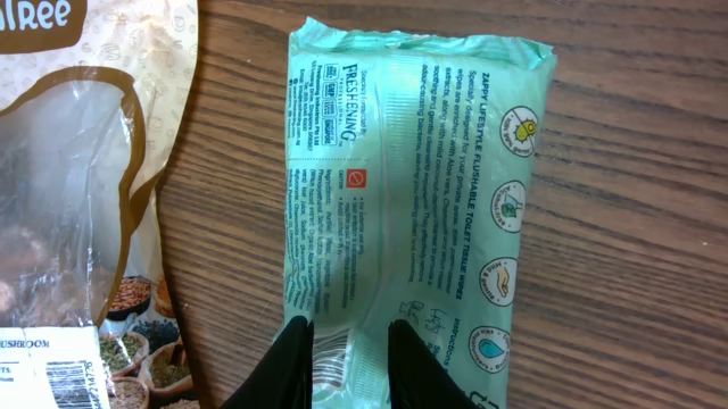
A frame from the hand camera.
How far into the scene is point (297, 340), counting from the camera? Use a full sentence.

In this image, the depth of point (297, 340) is roughly 8 centimetres.

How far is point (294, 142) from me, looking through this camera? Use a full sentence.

Point (294, 142) appears at a camera distance of 10 centimetres.

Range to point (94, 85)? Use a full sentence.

The camera is separated from point (94, 85) by 13 centimetres.

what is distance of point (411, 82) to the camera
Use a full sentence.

Looking through the camera, point (411, 82) is about 9 centimetres away.

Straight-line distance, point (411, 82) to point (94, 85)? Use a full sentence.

Going straight from point (411, 82) to point (94, 85) covers 12 centimetres.

